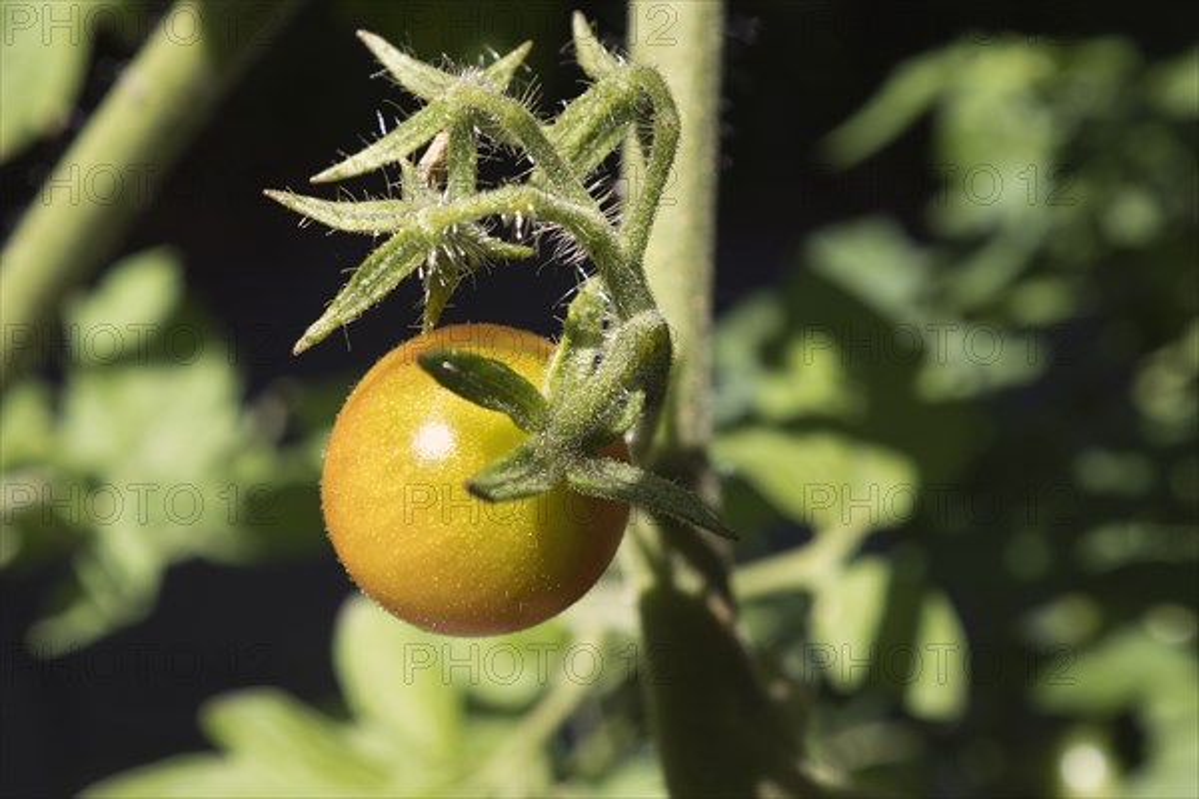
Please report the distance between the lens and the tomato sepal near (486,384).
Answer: approximately 0.170 meters
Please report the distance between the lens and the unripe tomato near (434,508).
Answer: approximately 0.181 meters
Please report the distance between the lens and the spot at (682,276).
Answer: approximately 0.204 meters
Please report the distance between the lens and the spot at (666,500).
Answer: approximately 0.170 meters
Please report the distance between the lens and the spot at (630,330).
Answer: approximately 0.170 meters
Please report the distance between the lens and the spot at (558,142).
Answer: approximately 0.175 meters
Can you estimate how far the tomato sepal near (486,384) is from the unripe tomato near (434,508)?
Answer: approximately 0.015 meters
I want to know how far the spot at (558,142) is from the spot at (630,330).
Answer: approximately 0.016 meters
